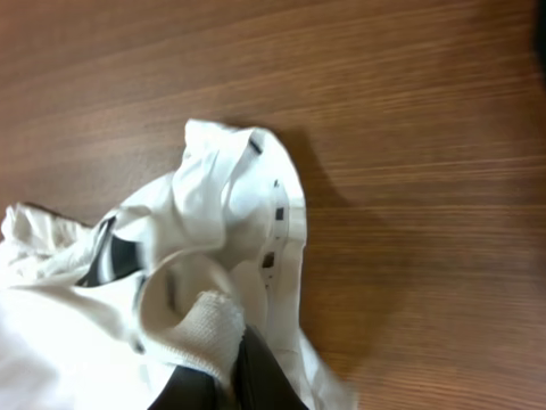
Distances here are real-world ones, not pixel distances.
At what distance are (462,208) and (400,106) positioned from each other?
71 mm

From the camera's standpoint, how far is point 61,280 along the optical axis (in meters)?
0.302

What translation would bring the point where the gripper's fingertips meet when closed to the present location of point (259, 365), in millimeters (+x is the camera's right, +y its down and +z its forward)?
(8, -5, -26)

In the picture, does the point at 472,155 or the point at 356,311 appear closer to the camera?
the point at 472,155

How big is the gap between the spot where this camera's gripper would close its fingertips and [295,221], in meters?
0.155

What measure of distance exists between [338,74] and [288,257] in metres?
0.123

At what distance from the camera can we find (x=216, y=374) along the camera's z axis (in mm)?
67

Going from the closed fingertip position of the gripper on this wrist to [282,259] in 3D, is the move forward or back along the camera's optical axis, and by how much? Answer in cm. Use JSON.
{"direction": "forward", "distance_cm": 14.2}

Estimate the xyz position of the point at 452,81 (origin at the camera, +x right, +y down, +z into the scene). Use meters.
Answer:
(0.104, -0.072, 0.226)

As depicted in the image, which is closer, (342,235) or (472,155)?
(472,155)

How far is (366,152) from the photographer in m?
0.243

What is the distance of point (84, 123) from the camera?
0.306 m

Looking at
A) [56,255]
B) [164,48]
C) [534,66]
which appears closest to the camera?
[534,66]

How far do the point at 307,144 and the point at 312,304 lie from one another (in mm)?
110

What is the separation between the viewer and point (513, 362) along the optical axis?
0.228m

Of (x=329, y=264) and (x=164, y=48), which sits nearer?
(x=329, y=264)

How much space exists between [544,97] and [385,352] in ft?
0.573

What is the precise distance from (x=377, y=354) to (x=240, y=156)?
0.517 feet

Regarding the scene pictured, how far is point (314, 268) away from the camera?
0.258 metres

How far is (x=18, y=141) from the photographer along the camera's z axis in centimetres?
33.2

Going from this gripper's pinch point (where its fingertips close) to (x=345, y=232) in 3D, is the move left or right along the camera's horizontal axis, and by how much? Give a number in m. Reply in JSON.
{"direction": "right", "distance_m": 0.057}

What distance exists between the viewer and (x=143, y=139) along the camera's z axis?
0.290 m

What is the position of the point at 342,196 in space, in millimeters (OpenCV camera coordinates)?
(45, -6, 249)

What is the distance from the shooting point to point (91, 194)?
31.0 cm

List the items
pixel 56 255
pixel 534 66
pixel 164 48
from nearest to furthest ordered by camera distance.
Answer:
pixel 534 66
pixel 164 48
pixel 56 255

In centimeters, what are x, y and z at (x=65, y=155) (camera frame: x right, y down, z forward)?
(-18.8, -4.5, 31.6)

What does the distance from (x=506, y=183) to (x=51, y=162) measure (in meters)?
0.351
